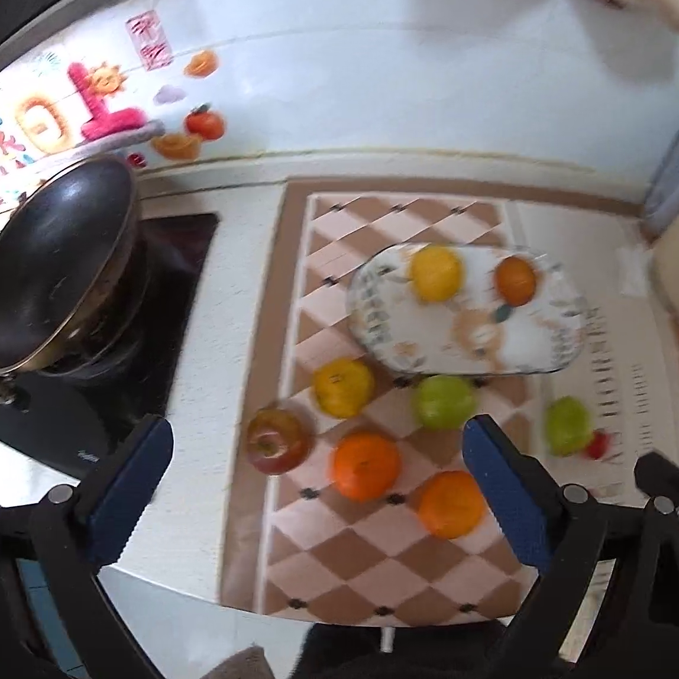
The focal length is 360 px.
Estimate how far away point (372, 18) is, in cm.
29.4
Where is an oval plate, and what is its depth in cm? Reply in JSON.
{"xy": [538, 348], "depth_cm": 34.5}
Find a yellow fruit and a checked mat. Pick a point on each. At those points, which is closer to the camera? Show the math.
Yellow fruit: pixel (436, 272), depth ≈ 34.7 cm
Checked mat: pixel (313, 537), depth ≈ 30.0 cm
Comparison: 30.0 < 34.7
Closer to the camera: checked mat
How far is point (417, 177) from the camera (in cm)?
49.2
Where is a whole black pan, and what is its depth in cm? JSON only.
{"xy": [56, 265], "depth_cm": 42.7}
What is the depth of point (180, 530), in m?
0.314
